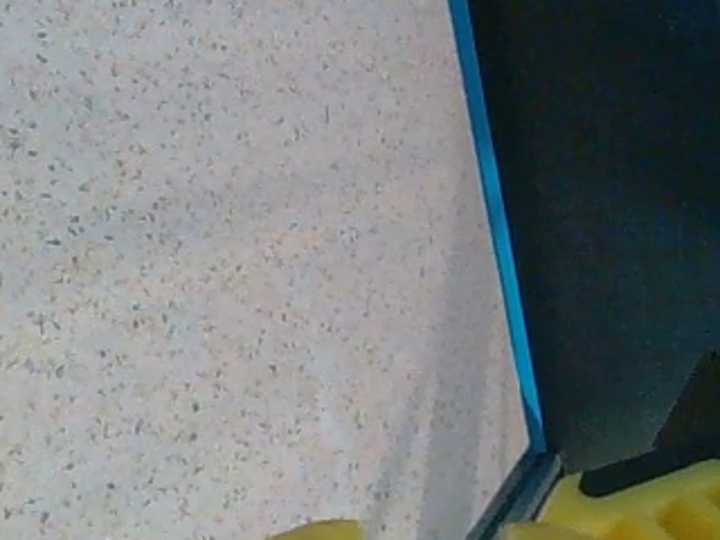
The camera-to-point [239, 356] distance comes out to 34.0 centimeters.
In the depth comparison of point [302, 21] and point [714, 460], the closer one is point [714, 460].
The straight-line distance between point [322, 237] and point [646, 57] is 32.3 centimeters.
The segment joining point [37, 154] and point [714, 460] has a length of 20.8 centimeters.
